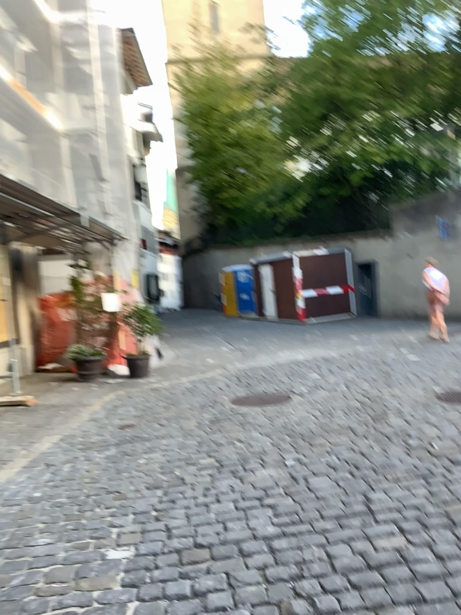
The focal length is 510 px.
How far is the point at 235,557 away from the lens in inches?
98.5

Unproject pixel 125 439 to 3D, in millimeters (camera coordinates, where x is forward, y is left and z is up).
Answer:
(4559, 928, -1231)

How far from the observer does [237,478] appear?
3479 mm

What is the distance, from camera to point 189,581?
7.68ft

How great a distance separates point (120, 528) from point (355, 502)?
1.35 m

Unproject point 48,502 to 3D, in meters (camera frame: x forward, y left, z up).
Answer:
(3.37, 1.19, -1.32)

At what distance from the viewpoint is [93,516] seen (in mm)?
3084

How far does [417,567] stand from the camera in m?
2.27

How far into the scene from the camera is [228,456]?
12.8 feet

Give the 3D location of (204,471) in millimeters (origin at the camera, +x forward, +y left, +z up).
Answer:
(3660, 181, -1210)

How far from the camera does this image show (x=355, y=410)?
482 cm

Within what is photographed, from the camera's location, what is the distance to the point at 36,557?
2.67 meters

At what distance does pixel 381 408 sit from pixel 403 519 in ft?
7.14

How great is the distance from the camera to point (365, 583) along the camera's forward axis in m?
2.19
